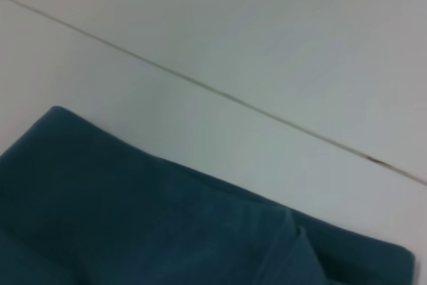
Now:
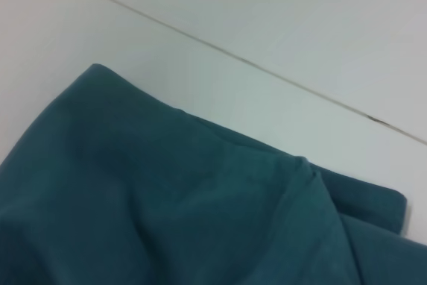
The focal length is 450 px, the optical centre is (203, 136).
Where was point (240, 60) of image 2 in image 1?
[224, 95]
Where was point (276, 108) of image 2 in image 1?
[264, 150]
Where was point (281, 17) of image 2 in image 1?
[268, 48]
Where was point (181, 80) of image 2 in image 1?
[158, 121]
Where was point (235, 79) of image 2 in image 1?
[218, 117]
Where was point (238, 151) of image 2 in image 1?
[220, 203]
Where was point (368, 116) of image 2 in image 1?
[367, 157]
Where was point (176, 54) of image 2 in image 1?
[154, 91]
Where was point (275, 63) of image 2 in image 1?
[262, 98]
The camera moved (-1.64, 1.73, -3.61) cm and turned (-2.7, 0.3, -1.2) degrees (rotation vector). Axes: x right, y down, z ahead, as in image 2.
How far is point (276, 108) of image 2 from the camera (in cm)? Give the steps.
Same point in image 1: (264, 150)
Lens distortion: small
Corrected for the turn = (264, 150) rotated by (2.7, -0.3, 1.2) degrees = (261, 130)
Disparity in y = 130 − 108 = 22 px
Pixels from centre = 130 − 136 = -6 px
Depth = (focal length × move down − pixels from centre × move ahead) ÷ disparity = (450 × 1.73 − (-6) × (-3.61)) ÷ 22 = (778.5 − 21.66) ÷ 22 = 756.84 ÷ 22 = 34.4 cm
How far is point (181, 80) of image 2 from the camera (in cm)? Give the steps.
Same point in image 1: (158, 121)
Lens distortion: small
Corrected for the turn = (158, 121) rotated by (2.7, -0.3, 1.2) degrees = (156, 99)
Disparity in x = 156 − 181 = -25 px
Pixels from centre = 156 − 203 = -47 px
Depth = (focal length × move right − pixels from centre × move ahead) ÷ disparity = (450 × (-1.64) − (-47) × (-3.61)) ÷ (-25) = (-738 − 169.67) ÷ (-25) = -907.67 ÷ (-25) = 36.3 cm
